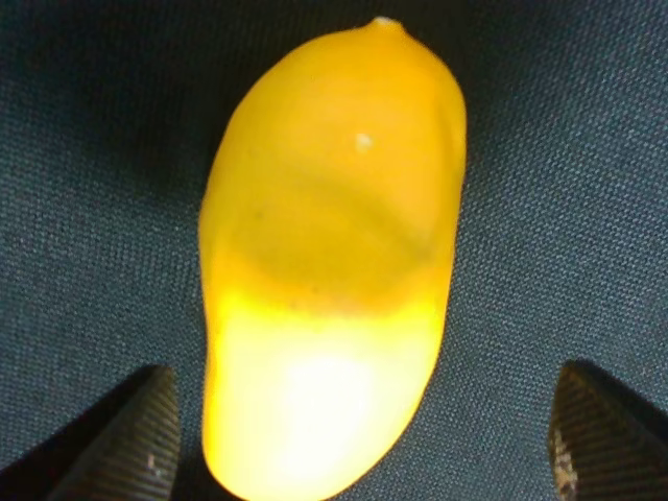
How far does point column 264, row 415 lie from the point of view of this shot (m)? 0.144m.
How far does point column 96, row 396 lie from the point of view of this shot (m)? Maybe 0.197m.
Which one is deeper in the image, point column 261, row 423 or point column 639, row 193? Point column 639, row 193, by depth.
